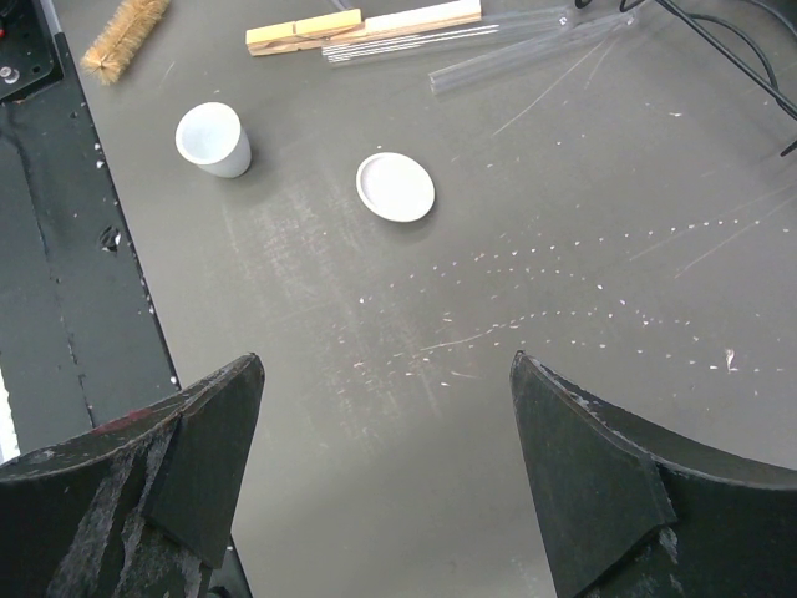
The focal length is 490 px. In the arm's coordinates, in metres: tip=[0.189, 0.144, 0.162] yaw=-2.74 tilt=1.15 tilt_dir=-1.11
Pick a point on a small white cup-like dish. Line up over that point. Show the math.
Small white cup-like dish: pixel (212, 140)
Going straight down, the gripper lands at: (421, 404)
Error right in the image ≈ -0.140 m
Error up in the image ≈ 0.176 m
Image right, in the arm's axes = (cos(yaw), sin(yaw)) = (cos(-2.74), sin(-2.74)) = (-0.920, -0.391)
Image up, in the arm's axes = (-sin(yaw), cos(yaw)) = (0.391, -0.920)
Move = error right × image right + error up × image up = -0.140 × (-0.920, -0.391) + 0.176 × (0.391, -0.920) = (0.198, -0.107) m
New position = tip + move = (0.189, 0.144) + (0.198, -0.107) = (0.387, 0.037) m
Distance to move = √(0.198² + (-0.107)²) = 0.225 m
Lined up to begin with (within 0.02 m)? 0.225 ≥ 0.02, so no
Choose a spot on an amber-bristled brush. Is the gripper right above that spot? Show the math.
Amber-bristled brush: pixel (117, 44)
Going straight down, the gripper lands at: (421, 404)
Error right in the image ≈ -0.237 m
Error up in the image ≈ 0.277 m
Image right, in the arm's axes = (cos(yaw), sin(yaw)) = (cos(-2.74), sin(-2.74)) = (-0.920, -0.391)
Image up, in the arm's axes = (-sin(yaw), cos(yaw)) = (0.391, -0.920)
Move = error right × image right + error up × image up = -0.237 × (-0.920, -0.391) + 0.277 × (0.391, -0.920) = (0.326, -0.162) m
New position = tip + move = (0.189, 0.144) + (0.326, -0.162) = (0.515, -0.018) m
Distance to move = √(0.326² + (-0.162)²) = 0.364 m
Lined up (within 0.02 m)? 0.364 ≥ 0.02, so no
